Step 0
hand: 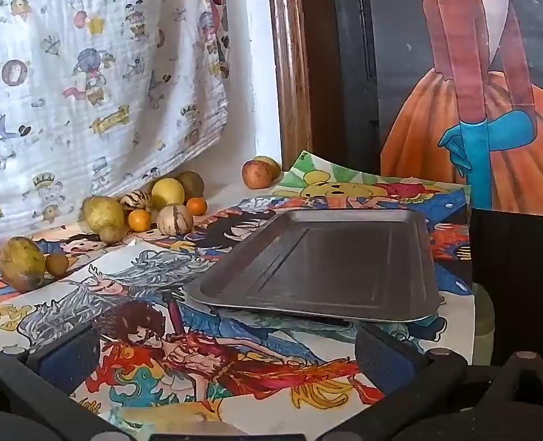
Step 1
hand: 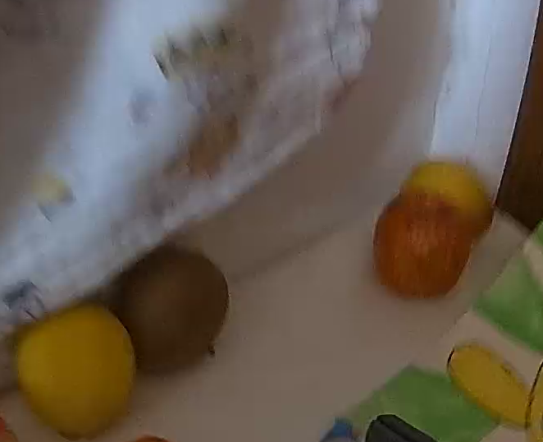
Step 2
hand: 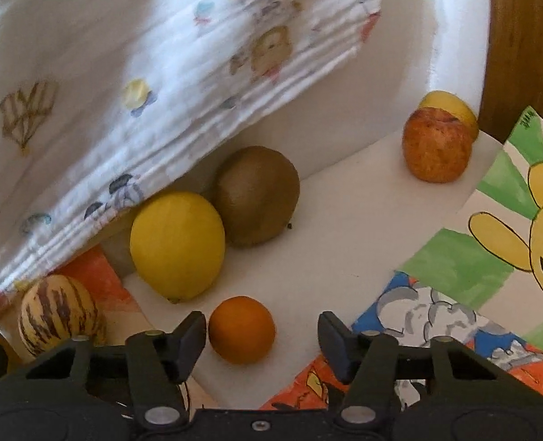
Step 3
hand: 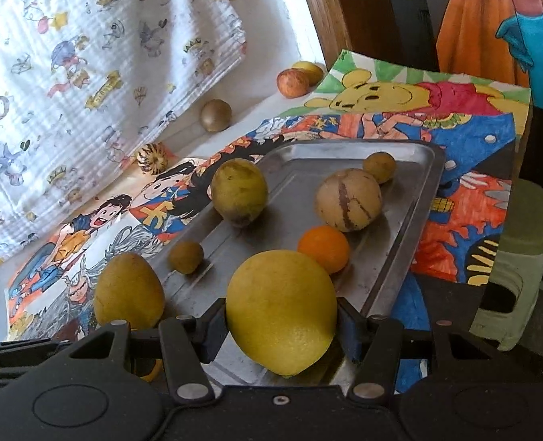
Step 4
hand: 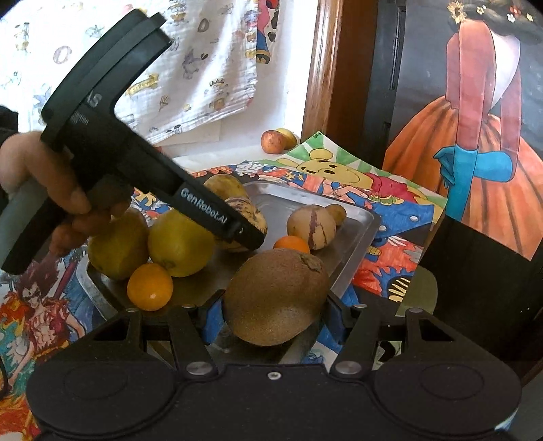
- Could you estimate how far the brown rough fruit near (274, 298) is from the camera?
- 4.3 inches
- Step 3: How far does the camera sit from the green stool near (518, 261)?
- 17.0 inches
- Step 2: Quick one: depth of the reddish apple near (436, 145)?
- 9.3 inches
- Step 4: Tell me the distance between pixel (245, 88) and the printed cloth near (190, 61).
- 6.0 inches
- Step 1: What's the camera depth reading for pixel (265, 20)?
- 10.1 inches
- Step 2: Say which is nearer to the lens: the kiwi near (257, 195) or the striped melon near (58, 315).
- the striped melon
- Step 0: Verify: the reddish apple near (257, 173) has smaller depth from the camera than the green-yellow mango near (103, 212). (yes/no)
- no
